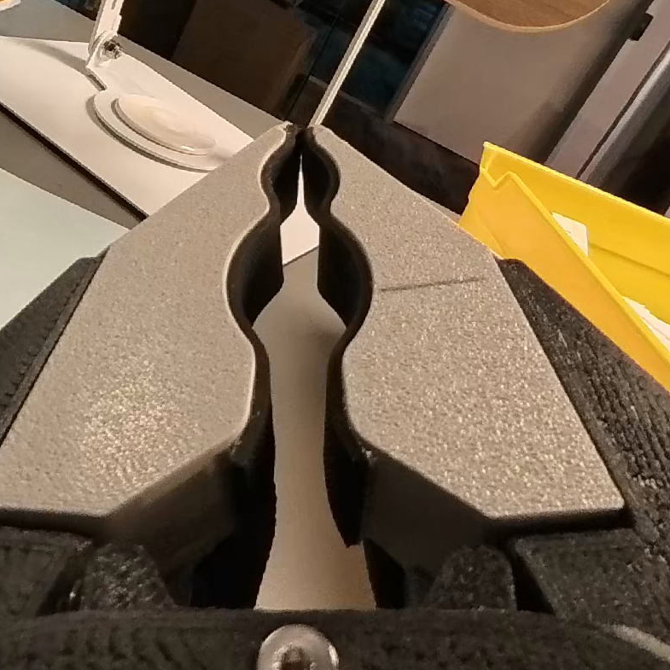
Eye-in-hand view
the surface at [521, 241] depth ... 25.6 cm
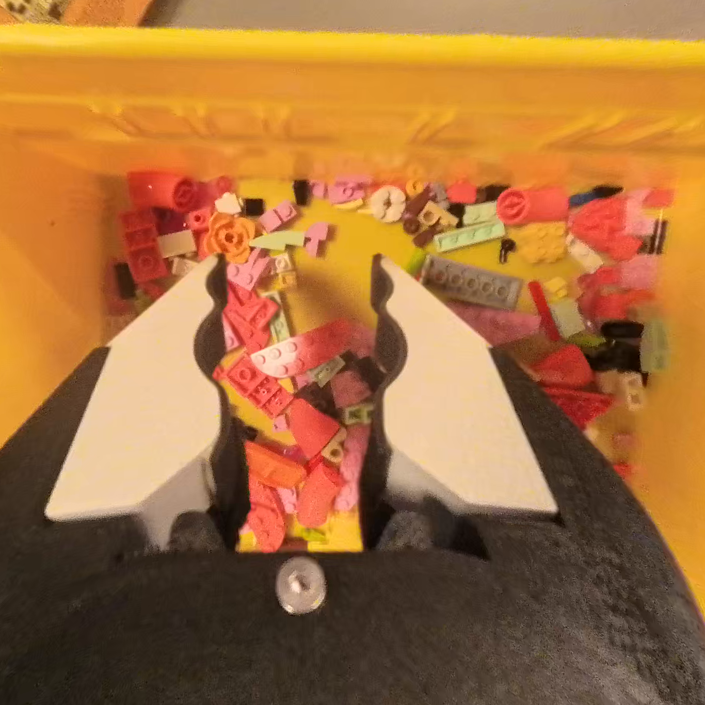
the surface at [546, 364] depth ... 21.2 cm
